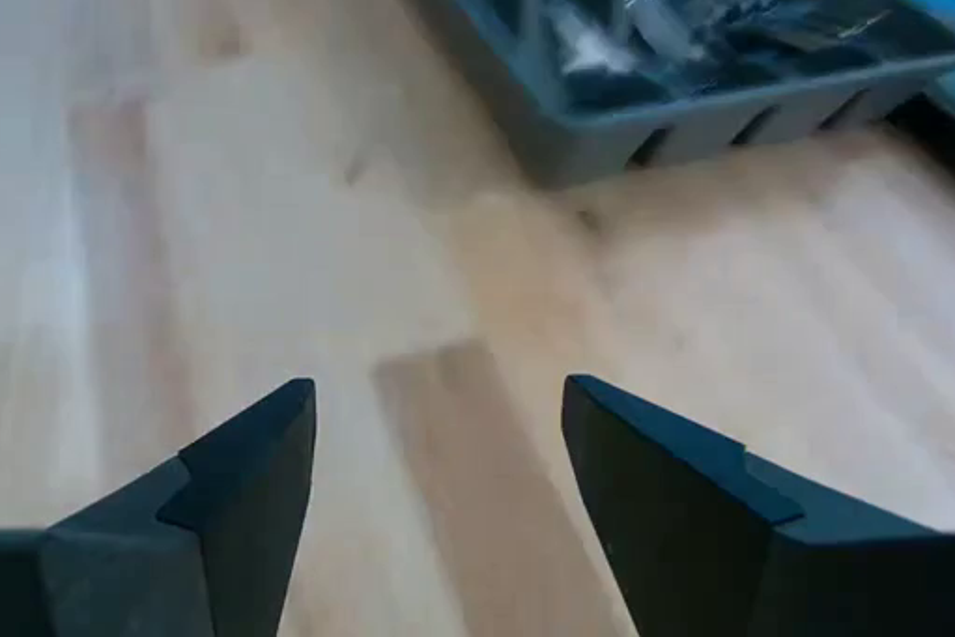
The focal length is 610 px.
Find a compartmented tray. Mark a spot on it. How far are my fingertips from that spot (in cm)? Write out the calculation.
Where the fingertips would meet: pixel (446, 405), depth ≈ 10.9 cm
Compartmented tray: pixel (595, 124), depth ≈ 22.2 cm
Ahead = object depth - fingertip depth = 22.2 - 10.9 = 11.3 cm
Right of the fingertips ≈ 6.6 cm
Down from the fingertips ≈ -8.4 cm
Straight-line distance = sqrt(ahead^2 + right^2 + down^2) = sqrt(11.3^2 + 6.6^2 + (-8.4)^2) = 15.6 cm
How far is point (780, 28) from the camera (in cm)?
31.9
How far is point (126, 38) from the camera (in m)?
0.297
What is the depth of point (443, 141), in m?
0.277
